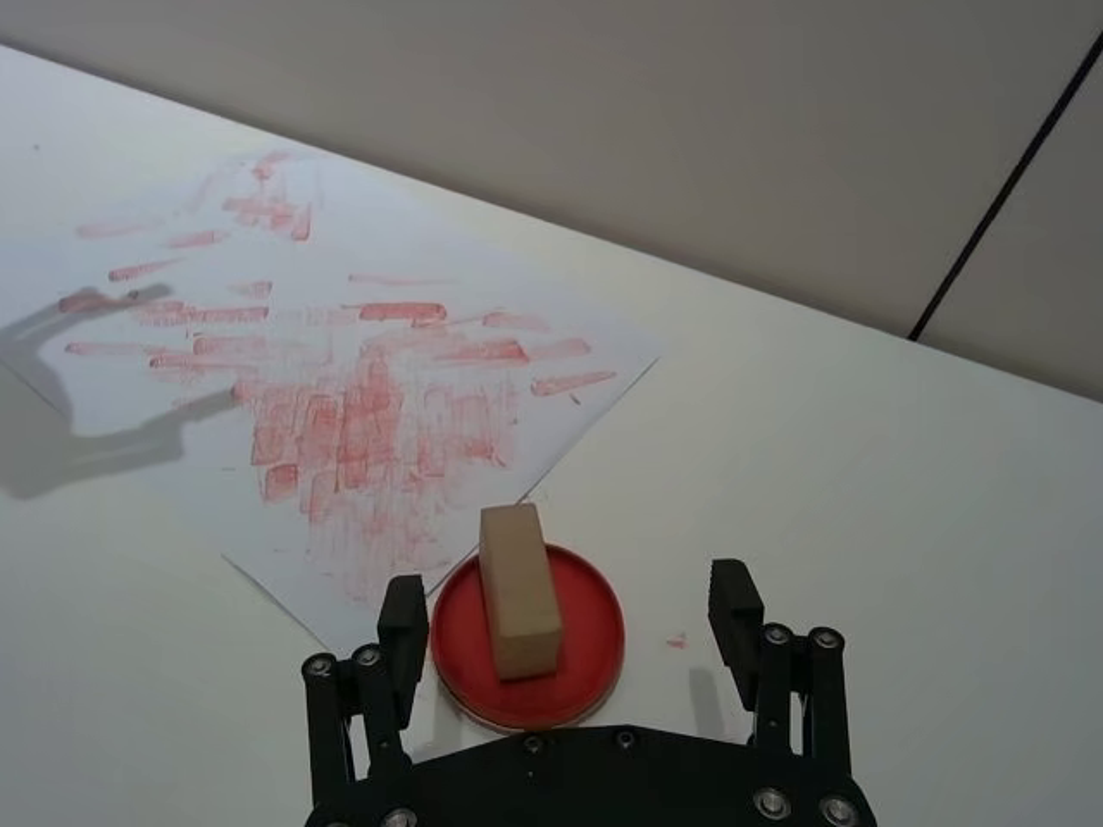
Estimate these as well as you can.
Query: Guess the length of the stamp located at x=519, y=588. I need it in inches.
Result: 2.1 in
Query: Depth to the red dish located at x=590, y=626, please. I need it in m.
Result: 0.232 m
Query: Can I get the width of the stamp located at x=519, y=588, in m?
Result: 0.021 m
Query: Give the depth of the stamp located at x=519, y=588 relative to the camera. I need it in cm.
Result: 20.3 cm
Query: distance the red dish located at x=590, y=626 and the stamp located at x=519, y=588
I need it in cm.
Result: 4.2 cm
